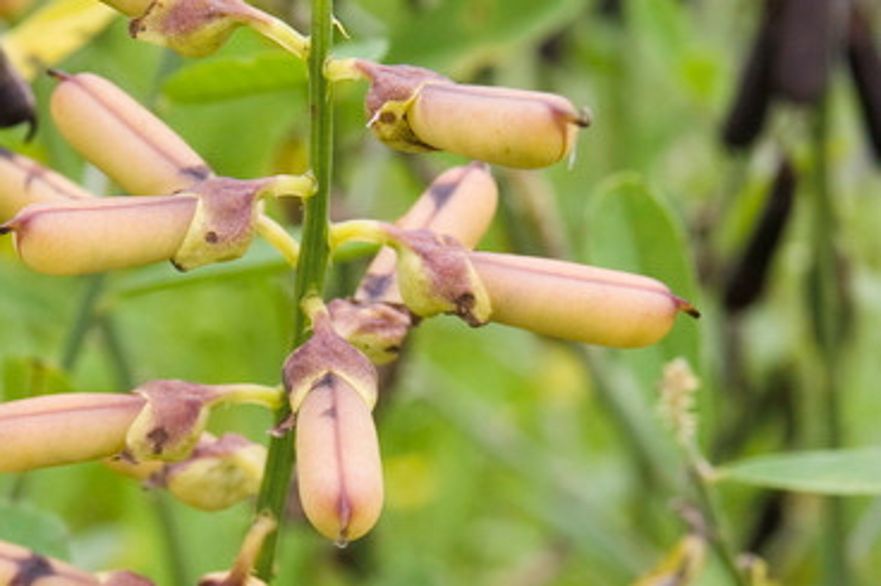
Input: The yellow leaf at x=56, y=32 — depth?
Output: 64.5 centimeters.
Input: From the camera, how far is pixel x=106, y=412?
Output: 46.7 centimeters.
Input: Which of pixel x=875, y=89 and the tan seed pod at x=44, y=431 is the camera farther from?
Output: Pixel x=875, y=89.
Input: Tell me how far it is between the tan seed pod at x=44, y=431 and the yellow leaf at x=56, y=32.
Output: 20.0 centimeters.
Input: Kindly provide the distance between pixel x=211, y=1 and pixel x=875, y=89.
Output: 34.7 centimeters.
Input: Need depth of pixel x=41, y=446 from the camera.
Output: 46.5 centimeters.
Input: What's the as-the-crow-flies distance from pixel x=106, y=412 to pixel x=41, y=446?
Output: 1.1 centimeters.
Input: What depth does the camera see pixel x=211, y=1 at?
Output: 47.2 centimeters.
